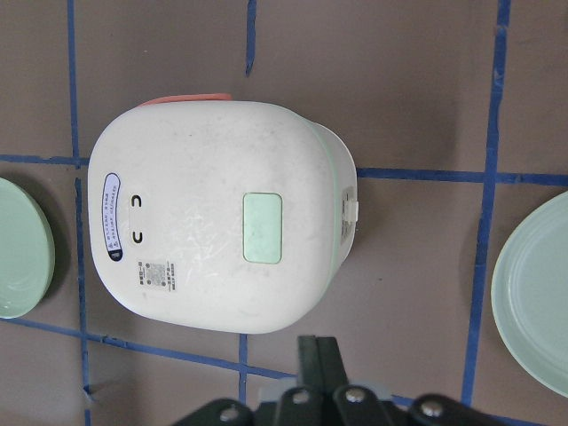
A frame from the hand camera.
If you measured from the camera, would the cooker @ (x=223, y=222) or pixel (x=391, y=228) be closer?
The closer one is the cooker @ (x=223, y=222).

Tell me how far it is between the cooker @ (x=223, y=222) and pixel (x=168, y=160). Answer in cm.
approx 5.7 centimeters

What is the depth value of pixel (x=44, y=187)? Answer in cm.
Approximately 56.4 centimeters.

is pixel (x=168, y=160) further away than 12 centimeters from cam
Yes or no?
Yes

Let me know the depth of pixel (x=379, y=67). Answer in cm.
About 40.5 centimeters from the camera.

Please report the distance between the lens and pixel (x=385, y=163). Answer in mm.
Roughly 415 millimeters.

